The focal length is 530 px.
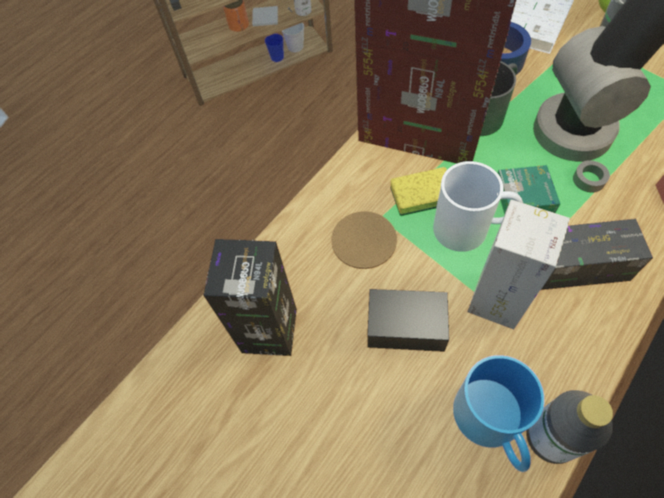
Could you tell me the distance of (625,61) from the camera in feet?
2.361

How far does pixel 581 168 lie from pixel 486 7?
0.337 m

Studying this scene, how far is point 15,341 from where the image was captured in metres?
1.603

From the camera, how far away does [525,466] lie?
0.579m

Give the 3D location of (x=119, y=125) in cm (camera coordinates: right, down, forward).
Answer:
(-81.5, -47.2, 201.7)

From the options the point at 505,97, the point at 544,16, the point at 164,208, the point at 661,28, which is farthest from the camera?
the point at 164,208

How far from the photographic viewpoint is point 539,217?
594 millimetres

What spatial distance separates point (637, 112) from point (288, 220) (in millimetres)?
626

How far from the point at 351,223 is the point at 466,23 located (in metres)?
0.325

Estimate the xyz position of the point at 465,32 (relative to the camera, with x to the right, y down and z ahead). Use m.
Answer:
(0.167, -0.271, 0.661)

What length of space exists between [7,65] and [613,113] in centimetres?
237.5

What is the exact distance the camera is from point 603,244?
70.6 cm

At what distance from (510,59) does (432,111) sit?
243 mm

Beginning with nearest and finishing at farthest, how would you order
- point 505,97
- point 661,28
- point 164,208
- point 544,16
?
point 661,28 < point 505,97 < point 544,16 < point 164,208

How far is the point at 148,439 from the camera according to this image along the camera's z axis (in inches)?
27.06

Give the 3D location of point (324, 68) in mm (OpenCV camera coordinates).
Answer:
(-28, -719, 2101)

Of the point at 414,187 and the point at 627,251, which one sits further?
the point at 414,187

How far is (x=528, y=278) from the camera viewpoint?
606 millimetres

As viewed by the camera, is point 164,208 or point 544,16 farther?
point 164,208

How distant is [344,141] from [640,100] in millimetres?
1224

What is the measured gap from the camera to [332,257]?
0.803 m

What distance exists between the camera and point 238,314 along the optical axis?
0.608m
